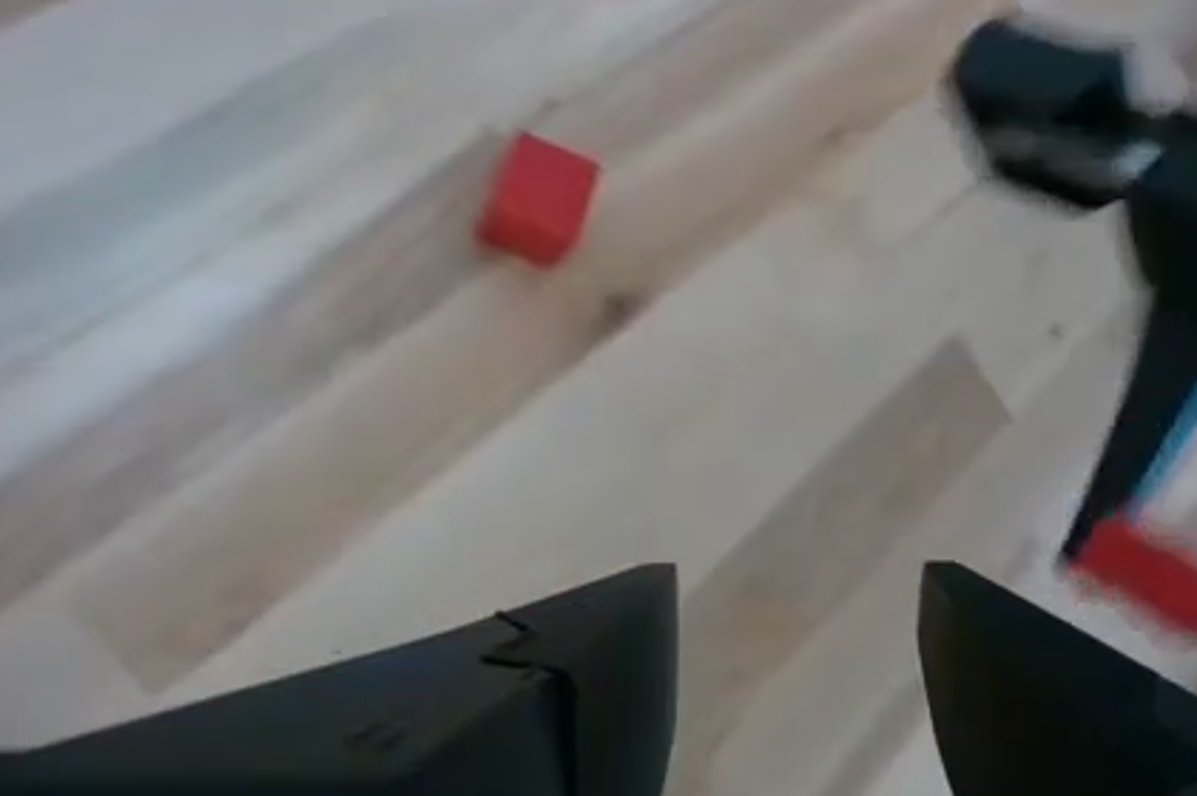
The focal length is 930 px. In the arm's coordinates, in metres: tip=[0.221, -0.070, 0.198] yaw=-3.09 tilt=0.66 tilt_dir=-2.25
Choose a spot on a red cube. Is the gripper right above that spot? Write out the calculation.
Red cube: pixel (538, 197)
Going straight down, the gripper lands at: (446, 580)
Offset right in the picture: about 0.020 m
Offset up in the picture: about 0.122 m
Picture right, in the arm's axes = (cos(yaw), sin(yaw)) = (cos(-3.09), sin(-3.09)) = (-0.999, -0.052)
Picture up, in the arm's axes = (-sin(yaw), cos(yaw)) = (0.052, -0.999)
Move = offset right * picture right + offset up * picture up = 0.020 * (-0.999, -0.052) + 0.122 * (0.052, -0.999) = (-0.014, -0.123) m
Target = tip + move = (0.221, -0.070) + (-0.014, -0.123) = (0.207, -0.193) m
Length of the move = sqrt((-0.014)^2 + (-0.123)^2) = 0.124 m
Lined up (within 0.02 m)? 0.124 >= 0.02, so no
